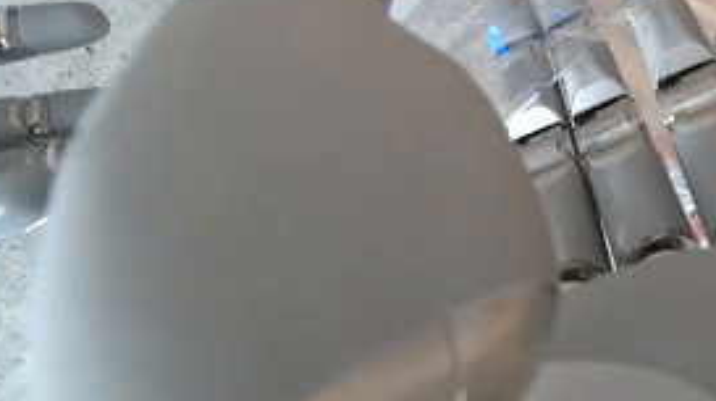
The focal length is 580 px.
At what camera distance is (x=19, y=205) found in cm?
18.2

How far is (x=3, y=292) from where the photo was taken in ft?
2.641

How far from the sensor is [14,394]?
88.4cm

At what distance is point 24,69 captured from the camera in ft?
2.213
